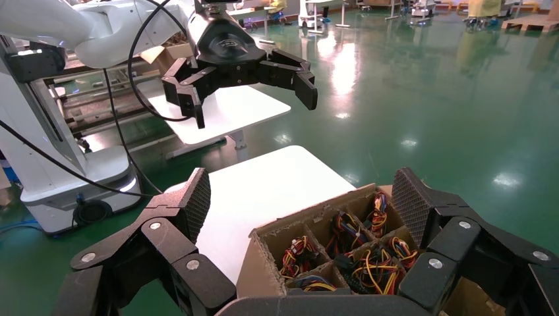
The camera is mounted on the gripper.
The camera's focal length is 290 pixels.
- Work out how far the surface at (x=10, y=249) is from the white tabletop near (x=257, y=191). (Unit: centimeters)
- It comes to 180.4 cm.
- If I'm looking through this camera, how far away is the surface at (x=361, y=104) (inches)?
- 118.2 in or so.
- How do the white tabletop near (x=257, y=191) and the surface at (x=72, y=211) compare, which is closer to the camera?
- The white tabletop near (x=257, y=191) is in front.
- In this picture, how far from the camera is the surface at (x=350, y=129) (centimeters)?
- 259.6 cm or so.
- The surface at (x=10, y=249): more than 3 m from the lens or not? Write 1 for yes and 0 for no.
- 0
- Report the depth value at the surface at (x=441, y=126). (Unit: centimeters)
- The camera is 252.2 cm from the surface at (x=441, y=126).
